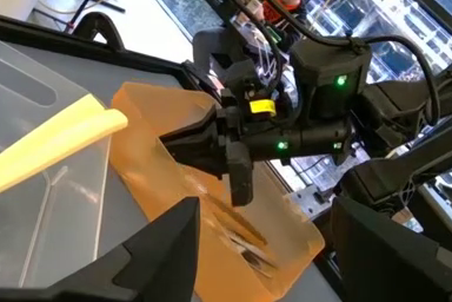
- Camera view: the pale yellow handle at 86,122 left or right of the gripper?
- Should be left.
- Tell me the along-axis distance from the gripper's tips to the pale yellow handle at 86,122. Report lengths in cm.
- The pale yellow handle at 86,122 is 14.8 cm ahead.
